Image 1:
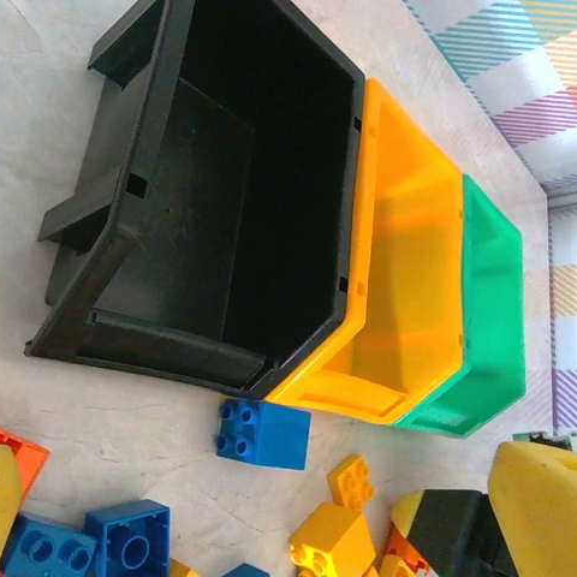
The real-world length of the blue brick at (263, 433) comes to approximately 4.9 cm.
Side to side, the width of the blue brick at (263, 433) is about 3.1 cm.
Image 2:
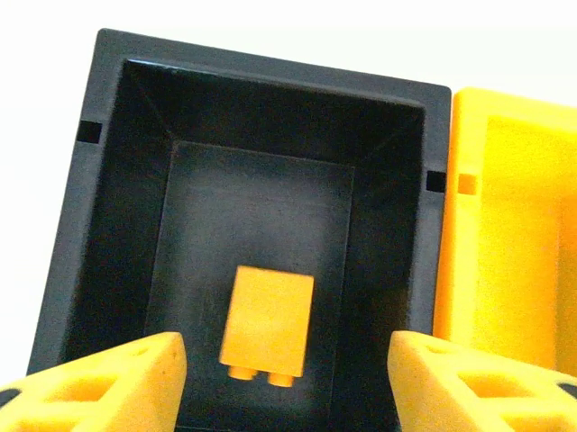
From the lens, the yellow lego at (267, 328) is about 15.0 cm away.
